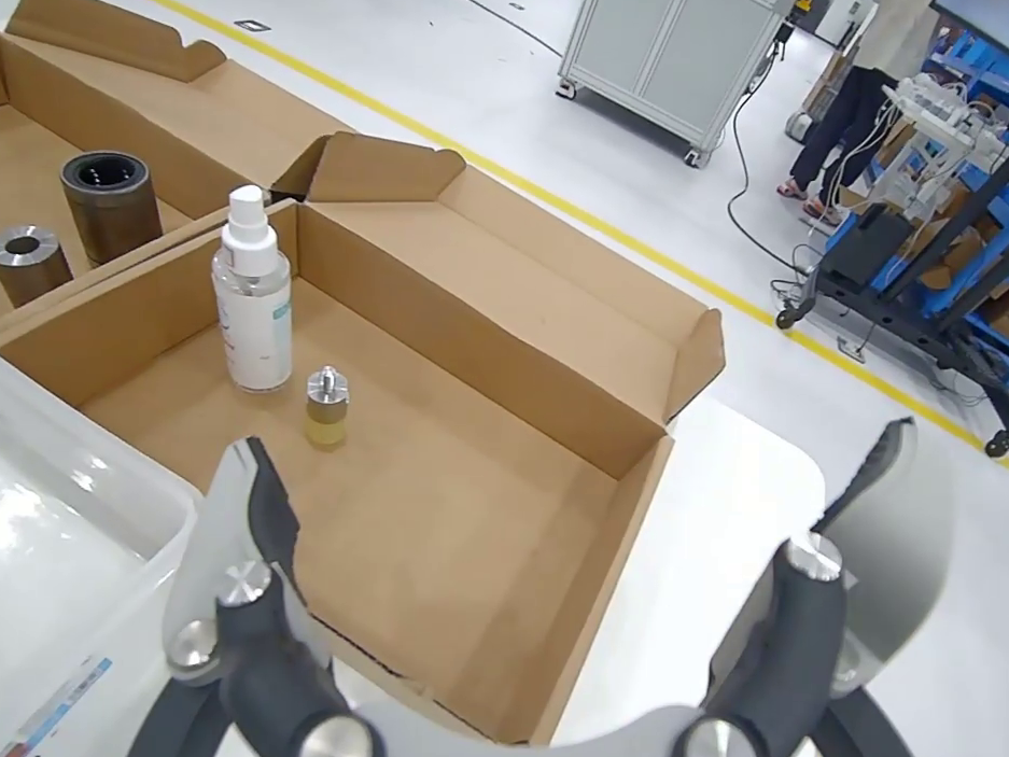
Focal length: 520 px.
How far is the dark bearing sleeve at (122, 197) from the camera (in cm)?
32.4
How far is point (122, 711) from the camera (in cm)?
22.4
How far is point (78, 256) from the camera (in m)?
0.36
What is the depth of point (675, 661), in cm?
33.5
